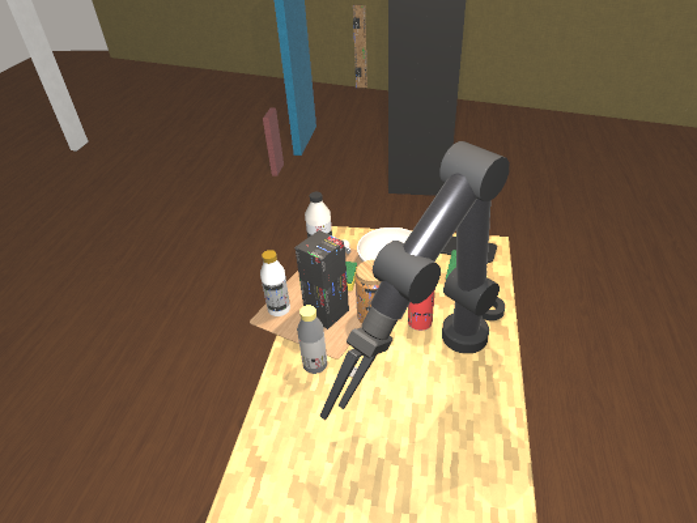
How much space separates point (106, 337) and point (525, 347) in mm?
1804

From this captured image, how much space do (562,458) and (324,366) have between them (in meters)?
1.13

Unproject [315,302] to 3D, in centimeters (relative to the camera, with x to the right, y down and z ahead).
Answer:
(-6.9, 8.7, 108.0)

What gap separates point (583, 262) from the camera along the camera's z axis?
8.200 ft

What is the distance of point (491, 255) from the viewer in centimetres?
126.8

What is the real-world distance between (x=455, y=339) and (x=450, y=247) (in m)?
0.34

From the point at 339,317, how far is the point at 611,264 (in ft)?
6.10

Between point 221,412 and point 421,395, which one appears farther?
point 221,412

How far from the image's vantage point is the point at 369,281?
1.02 metres

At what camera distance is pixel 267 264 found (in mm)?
1069

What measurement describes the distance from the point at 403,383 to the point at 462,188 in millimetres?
412

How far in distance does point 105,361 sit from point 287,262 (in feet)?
3.13

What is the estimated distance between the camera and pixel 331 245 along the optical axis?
101.8 cm

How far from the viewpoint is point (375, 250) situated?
51.12 inches

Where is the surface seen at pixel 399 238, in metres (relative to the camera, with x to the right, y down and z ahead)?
(0.129, -0.058, 1.306)

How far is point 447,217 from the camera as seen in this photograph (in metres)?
0.77

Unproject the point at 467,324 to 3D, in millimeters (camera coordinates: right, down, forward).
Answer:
(234, 125, 1011)

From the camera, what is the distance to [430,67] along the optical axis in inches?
101.28

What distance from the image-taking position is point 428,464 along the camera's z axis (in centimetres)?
85.8
